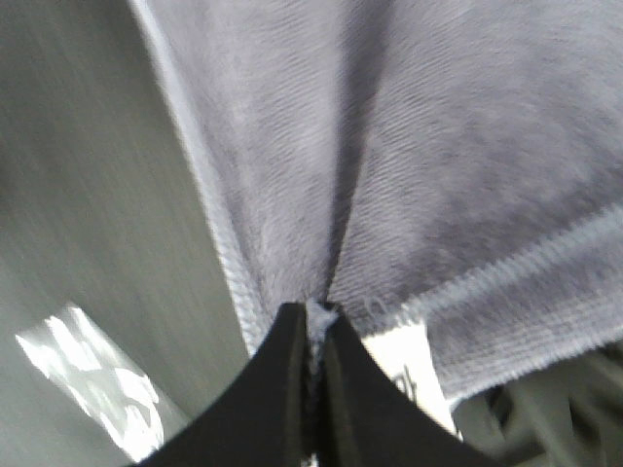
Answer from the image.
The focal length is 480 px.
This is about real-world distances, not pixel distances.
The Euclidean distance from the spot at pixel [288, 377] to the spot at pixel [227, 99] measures seventeen centimetres.
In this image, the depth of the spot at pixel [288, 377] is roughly eight centimetres.
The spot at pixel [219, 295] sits twenty-seven centimetres from the camera.
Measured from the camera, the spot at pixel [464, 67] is twenty-two centimetres away.
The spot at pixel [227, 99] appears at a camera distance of twenty-two centimetres.
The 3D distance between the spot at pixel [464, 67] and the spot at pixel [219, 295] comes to seventeen centimetres.
